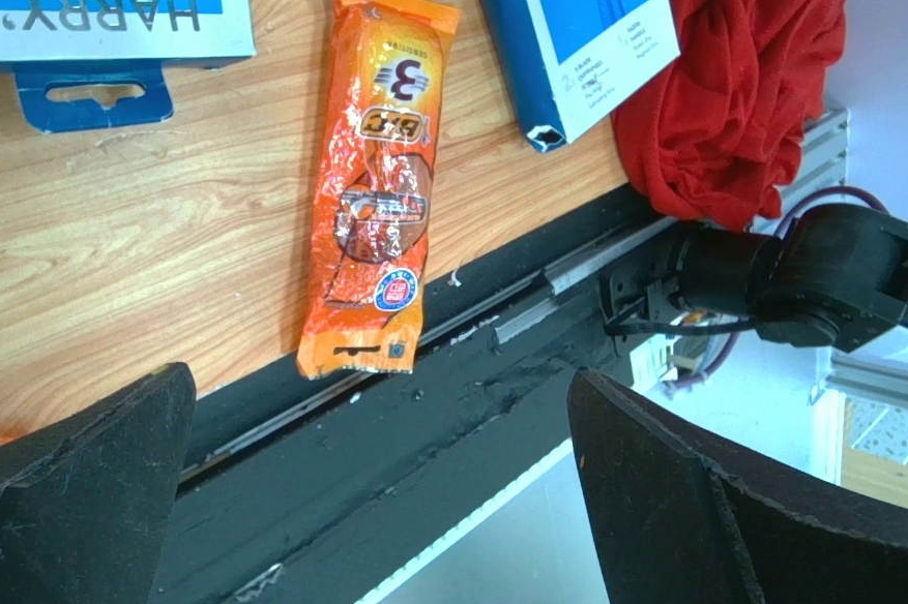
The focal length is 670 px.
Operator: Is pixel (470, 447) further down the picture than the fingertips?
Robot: yes
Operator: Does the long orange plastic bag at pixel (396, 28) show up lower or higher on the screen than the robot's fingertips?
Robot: higher
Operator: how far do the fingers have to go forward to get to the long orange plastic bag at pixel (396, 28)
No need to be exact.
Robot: 0.21 metres
